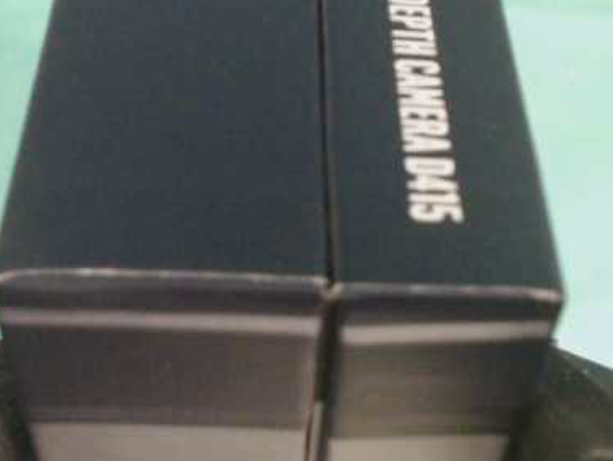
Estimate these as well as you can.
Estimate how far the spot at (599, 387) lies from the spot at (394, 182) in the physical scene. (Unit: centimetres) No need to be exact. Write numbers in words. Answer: Three centimetres
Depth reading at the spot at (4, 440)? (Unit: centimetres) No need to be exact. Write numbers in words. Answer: Eleven centimetres
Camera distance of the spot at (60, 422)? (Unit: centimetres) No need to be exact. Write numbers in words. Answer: Eleven centimetres
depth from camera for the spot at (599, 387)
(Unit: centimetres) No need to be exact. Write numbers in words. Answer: Eleven centimetres
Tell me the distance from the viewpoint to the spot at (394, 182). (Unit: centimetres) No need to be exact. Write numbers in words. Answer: Eleven centimetres
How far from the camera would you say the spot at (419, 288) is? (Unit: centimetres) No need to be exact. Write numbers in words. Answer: Ten centimetres
